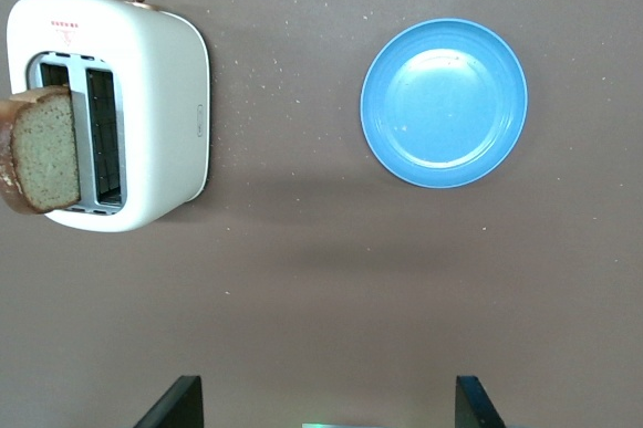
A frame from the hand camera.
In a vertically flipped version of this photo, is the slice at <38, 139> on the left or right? Left
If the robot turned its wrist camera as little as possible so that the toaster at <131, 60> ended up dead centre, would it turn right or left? Left
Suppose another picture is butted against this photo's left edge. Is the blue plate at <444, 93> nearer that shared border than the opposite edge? No
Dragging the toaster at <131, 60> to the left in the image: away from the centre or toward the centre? Away from the centre
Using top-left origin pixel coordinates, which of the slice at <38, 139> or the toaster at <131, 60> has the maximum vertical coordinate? The slice
